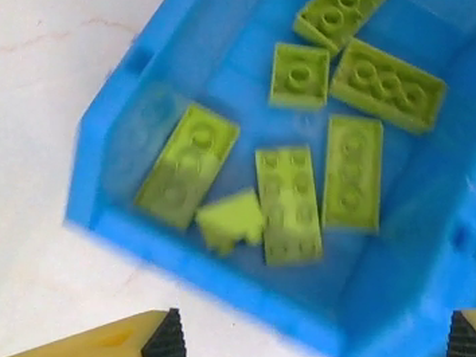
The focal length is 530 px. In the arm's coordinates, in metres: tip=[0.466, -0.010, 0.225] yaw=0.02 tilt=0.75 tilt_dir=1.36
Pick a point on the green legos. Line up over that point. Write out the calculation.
Green legos: pixel (352, 172)
Going straight down, the gripper lands at: (243, 308)
Gap right in the image ≈ 0.064 m
Gap up in the image ≈ 0.073 m
Image right, in the arm's axes = (cos(yaw), sin(yaw)) = (cos(0.02), sin(0.02)) = (1.000, 0.020)
Image up, in the arm's axes = (-sin(yaw), cos(yaw)) = (-0.020, 1.000)
Move = gap right × image right + gap up × image up = 0.064 × (1.000, 0.020) + 0.073 × (-0.020, 1.000) = (0.063, 0.074) m
Target = tip + move = (0.466, -0.010) + (0.063, 0.074) = (0.529, 0.064) m
Length of the move = √(0.063² + 0.074²) = 0.097 m
Already lined up (within 0.02 m)? 0.097 ≥ 0.02, so no
